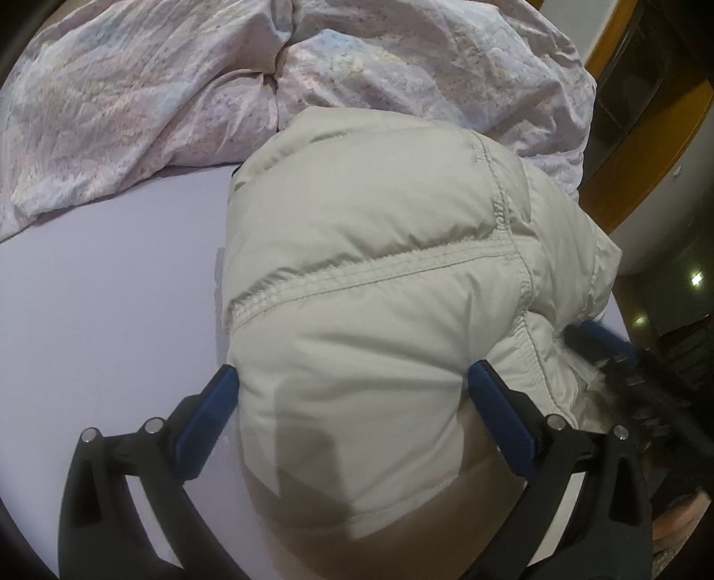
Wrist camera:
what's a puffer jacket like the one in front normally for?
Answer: It's worn to keep warm in cold weather.
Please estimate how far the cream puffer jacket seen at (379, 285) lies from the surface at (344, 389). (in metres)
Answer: 0.039
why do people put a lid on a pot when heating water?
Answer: It traps heat and steam so the water boils sooner.
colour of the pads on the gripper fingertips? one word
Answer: Blue
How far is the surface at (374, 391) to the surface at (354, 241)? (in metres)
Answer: 0.055
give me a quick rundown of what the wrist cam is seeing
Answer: A puffy quilted item is bundled up on a smooth flat surface, with the gripper's two fingers on either side of it. Behind it is a crumpled patterned fabric. Off to the right there's part of another dark gripper, out of focus, and some of the room behind.
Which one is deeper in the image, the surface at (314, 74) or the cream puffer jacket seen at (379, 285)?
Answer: surface at (314, 74)
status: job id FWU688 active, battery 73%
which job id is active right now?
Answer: The active job id is FWU688.
